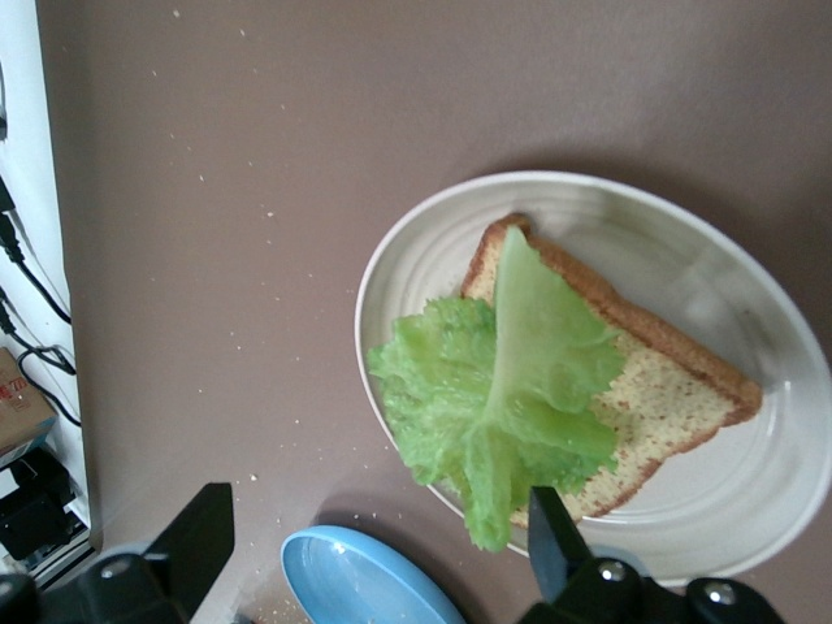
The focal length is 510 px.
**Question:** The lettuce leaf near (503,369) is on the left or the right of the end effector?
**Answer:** right

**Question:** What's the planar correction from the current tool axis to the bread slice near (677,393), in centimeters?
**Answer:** 10.6 centimeters to the right, then 2.8 centimeters up

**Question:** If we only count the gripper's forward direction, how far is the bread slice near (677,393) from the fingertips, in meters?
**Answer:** around 0.022 meters

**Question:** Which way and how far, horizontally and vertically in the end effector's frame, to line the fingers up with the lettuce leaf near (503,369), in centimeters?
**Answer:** 4.0 centimeters to the right, then 3.9 centimeters up

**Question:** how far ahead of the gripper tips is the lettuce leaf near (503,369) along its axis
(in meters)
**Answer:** around 0.016 meters

